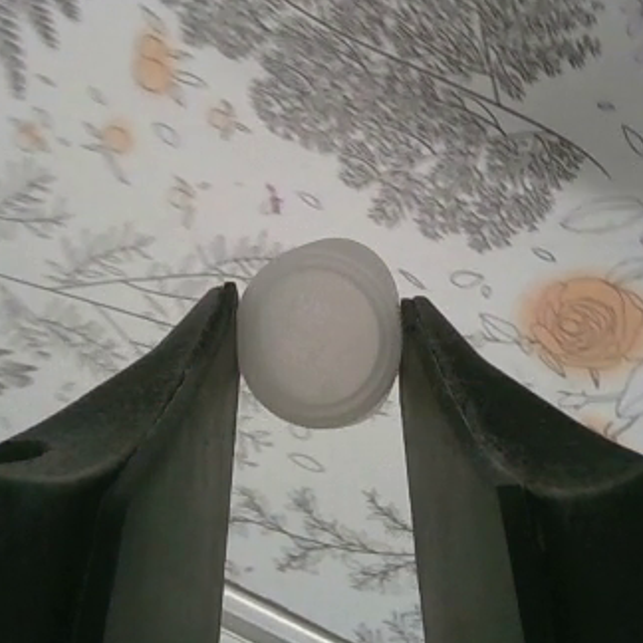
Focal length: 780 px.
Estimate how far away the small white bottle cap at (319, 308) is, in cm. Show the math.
Physical size ≈ 3.3 cm
Edge pixels: (319, 241), (319, 427)
Size in pixels = 427 − 241 = 186 px
Distance = focal length × physical size / size in pixels = 780 × 3.3 / 186 = 13.8 cm
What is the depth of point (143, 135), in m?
0.24
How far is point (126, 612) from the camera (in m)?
0.07
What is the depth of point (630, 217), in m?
0.20
